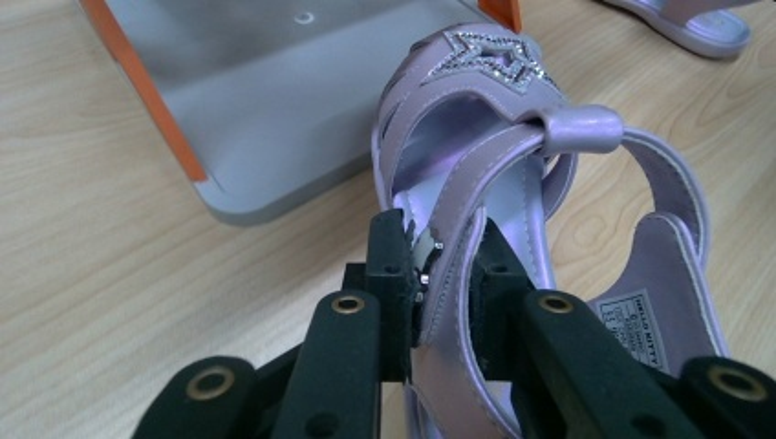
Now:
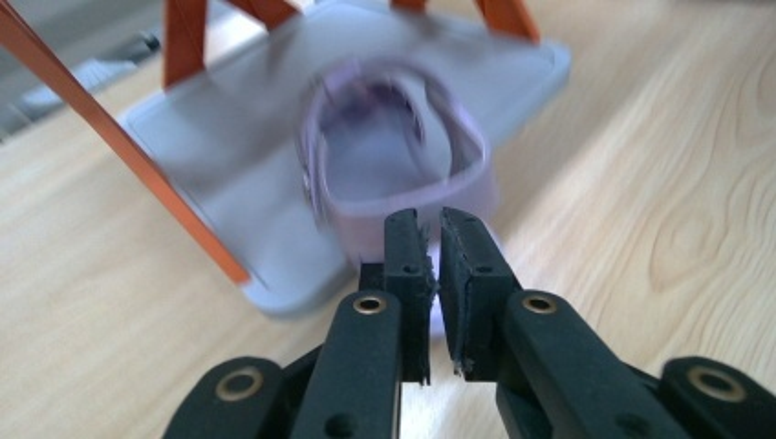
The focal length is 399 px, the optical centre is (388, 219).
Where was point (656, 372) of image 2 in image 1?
hidden
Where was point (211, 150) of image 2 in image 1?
[179, 42]
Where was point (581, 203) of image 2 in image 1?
hidden
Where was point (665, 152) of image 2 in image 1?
[590, 161]
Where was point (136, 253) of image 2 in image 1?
[78, 126]
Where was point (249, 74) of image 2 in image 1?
out of view
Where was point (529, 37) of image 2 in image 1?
[513, 26]
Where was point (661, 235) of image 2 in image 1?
[568, 225]
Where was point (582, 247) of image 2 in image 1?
hidden
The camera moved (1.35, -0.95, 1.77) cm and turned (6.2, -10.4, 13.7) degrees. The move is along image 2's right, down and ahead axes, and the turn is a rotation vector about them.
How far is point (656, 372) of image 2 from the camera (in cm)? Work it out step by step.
Match in image 1: hidden, so can't triangulate
Depth ≈ 14.0 cm
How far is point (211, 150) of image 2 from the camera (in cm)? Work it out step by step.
Match in image 1: (179, 42)
Lens distortion: small
Without the rotation = (179, 42) rotated by (-6.2, 10.4, -13.7) degrees = (242, 142)
Shift in x = 242 - 211 = 31 px
Pixels from centre = 242 - 388 = -146 px
Depth = (focal length × move right - pixels from centre × move ahead) / shift = (399 × 1.35 - (-146) × 1.77) / 31 = (538.65 - (-258.42)) / 31 = 797.07 / 31 = 25.7 cm
